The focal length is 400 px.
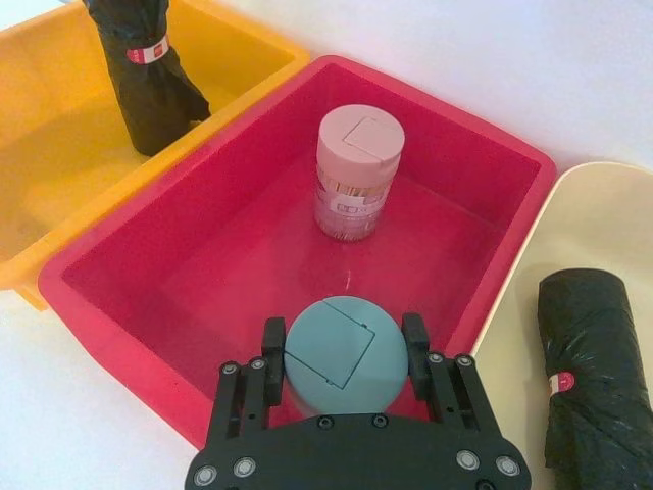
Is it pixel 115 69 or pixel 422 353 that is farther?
pixel 115 69

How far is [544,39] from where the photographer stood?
23.1 centimetres

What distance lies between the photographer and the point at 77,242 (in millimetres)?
188

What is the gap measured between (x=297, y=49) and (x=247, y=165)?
0.10 m

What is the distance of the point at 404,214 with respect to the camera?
0.30m

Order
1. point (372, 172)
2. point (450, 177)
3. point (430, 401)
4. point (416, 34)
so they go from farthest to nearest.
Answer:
point (450, 177)
point (416, 34)
point (372, 172)
point (430, 401)

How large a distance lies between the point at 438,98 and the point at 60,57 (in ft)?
0.94

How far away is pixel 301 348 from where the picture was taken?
0.16m

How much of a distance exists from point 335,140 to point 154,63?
12.6 cm

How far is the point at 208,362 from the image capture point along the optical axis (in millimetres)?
233

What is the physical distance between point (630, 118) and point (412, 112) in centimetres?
12.9

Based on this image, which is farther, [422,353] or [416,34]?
[416,34]

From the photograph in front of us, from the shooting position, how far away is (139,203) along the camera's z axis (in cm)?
20.4

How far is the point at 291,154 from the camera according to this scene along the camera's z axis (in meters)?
0.31

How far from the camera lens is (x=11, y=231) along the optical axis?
268 millimetres

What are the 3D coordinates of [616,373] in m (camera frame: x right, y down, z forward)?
(0.150, 0.066, 0.206)

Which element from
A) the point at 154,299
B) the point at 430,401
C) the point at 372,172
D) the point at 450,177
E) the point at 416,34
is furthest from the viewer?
the point at 450,177

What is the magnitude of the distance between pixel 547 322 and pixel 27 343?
0.31m

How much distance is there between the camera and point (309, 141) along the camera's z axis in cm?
32.2

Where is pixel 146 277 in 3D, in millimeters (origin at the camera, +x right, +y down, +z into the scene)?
(-107, 19, 235)

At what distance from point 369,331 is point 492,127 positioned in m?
0.18

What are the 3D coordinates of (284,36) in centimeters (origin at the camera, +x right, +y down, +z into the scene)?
(-3.5, -16.8, 32.0)
